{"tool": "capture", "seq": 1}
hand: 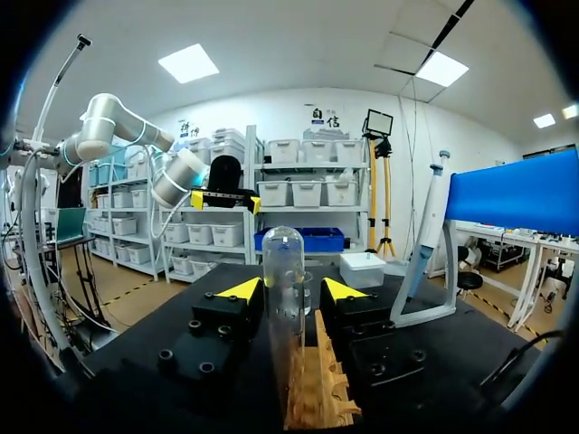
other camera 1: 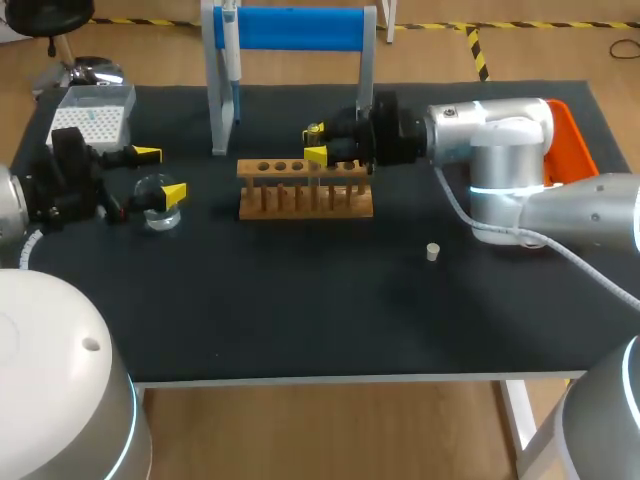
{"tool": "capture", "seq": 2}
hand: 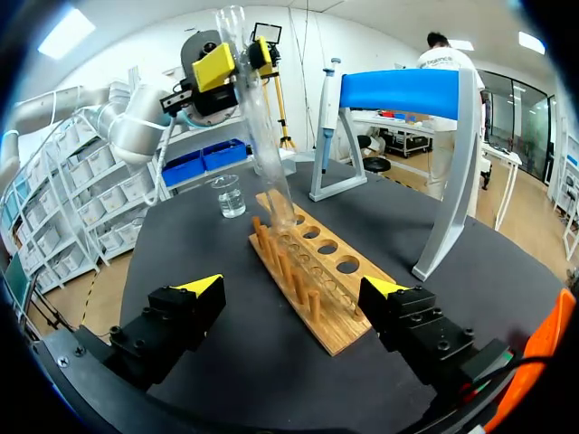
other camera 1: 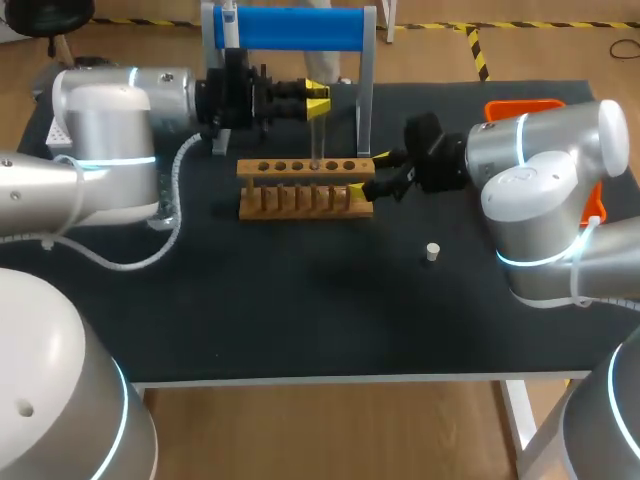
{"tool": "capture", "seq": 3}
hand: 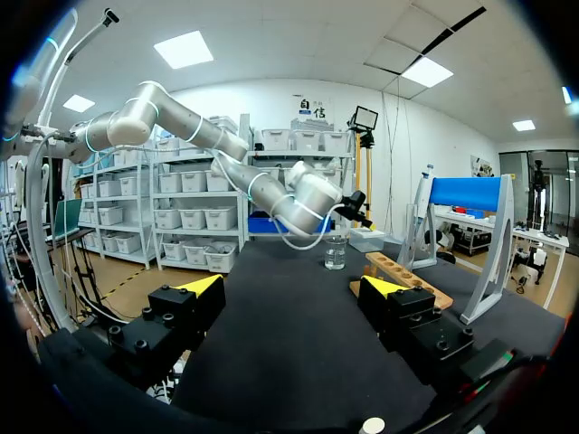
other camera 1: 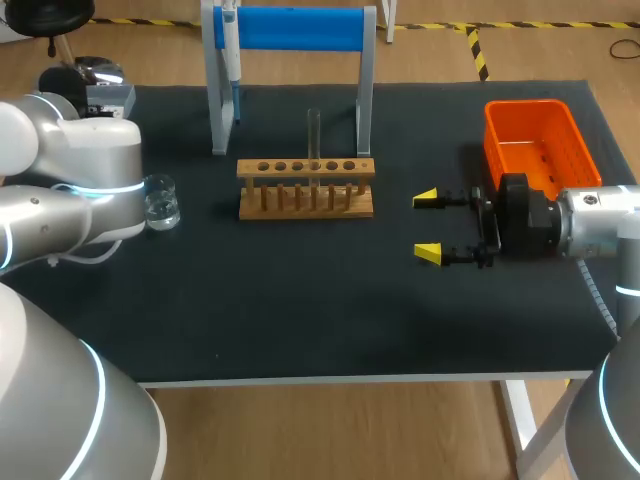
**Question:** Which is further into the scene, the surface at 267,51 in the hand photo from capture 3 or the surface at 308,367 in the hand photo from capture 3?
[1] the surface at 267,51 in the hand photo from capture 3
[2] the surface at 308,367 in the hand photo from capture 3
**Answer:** 1

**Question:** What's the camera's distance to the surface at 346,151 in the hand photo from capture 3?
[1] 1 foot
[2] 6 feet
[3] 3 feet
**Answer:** 2

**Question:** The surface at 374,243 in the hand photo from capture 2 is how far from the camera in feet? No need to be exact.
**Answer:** 1 foot.

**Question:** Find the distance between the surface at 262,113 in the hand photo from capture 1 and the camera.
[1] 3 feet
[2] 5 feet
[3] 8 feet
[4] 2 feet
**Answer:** 3

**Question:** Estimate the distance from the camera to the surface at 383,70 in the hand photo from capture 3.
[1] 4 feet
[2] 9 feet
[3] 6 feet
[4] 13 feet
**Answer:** 3

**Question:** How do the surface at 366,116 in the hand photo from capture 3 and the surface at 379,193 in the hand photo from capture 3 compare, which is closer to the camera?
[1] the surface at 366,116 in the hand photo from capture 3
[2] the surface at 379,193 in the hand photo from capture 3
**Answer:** 1

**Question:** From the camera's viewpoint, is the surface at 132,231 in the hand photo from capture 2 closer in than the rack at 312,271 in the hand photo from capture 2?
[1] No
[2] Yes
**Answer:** 1

